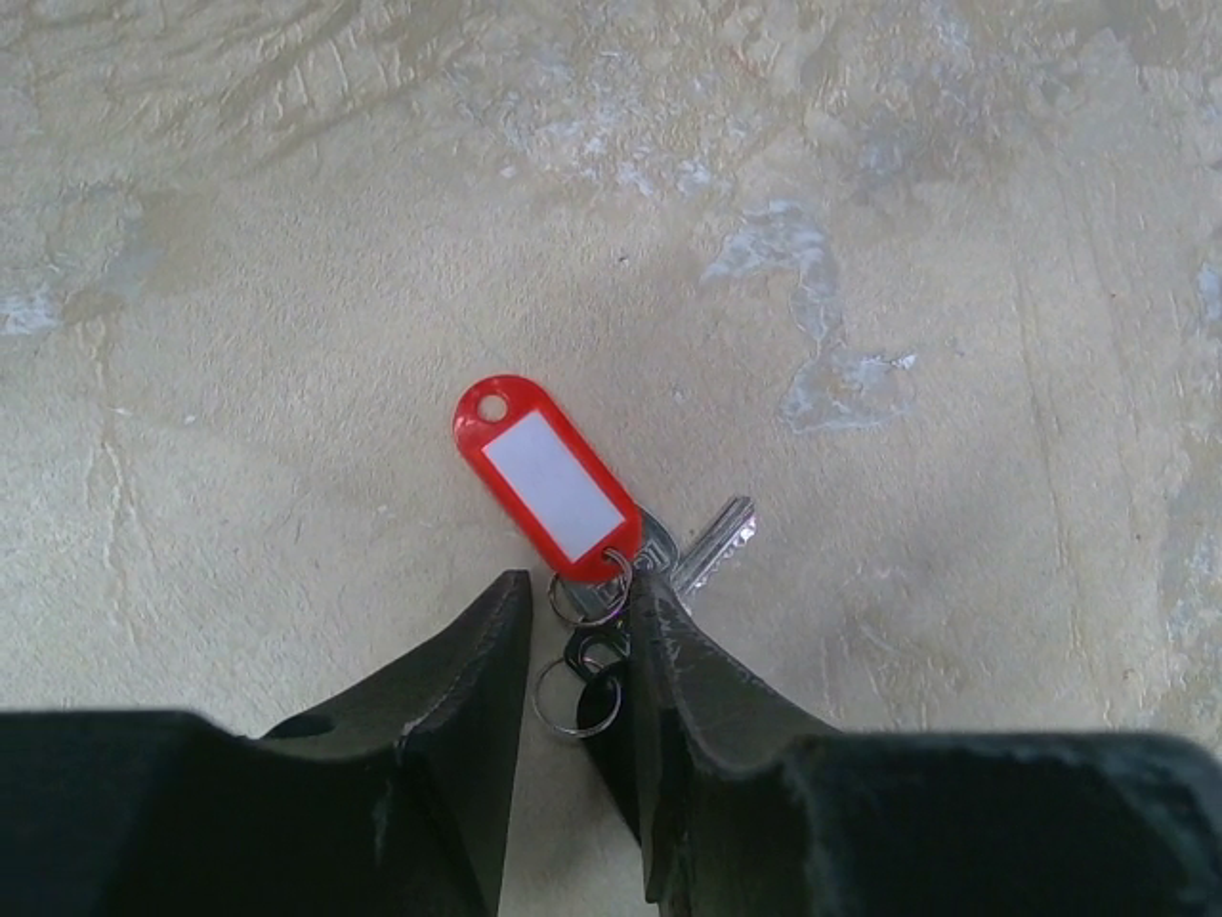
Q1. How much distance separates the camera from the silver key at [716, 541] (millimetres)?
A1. Approximately 163 millimetres

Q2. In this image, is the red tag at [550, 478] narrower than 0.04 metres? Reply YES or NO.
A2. YES

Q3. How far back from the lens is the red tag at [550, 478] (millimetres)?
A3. Approximately 154 millimetres

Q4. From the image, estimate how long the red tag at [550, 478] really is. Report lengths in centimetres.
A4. Approximately 4.9 centimetres

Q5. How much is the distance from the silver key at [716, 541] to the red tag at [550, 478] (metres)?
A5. Approximately 0.039 metres

